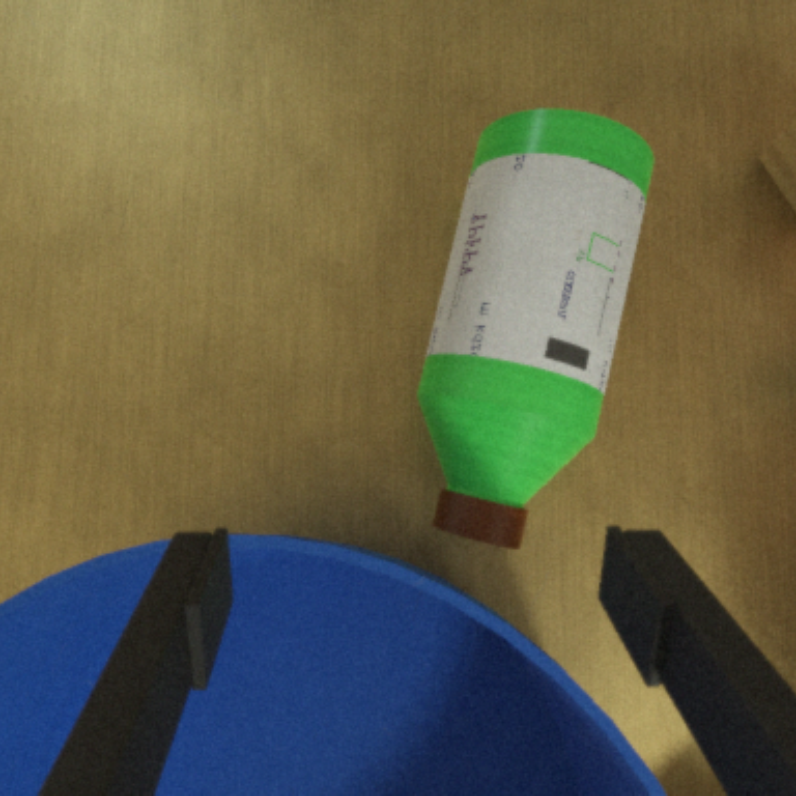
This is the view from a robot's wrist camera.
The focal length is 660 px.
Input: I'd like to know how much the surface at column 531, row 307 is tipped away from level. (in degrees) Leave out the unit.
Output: 2
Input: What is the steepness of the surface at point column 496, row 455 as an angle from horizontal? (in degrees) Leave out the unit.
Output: 33
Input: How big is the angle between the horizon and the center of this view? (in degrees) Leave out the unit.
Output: 82
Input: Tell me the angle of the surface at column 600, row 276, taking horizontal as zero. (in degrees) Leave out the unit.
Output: 36
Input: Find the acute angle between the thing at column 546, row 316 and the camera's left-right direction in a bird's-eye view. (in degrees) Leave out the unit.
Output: 76
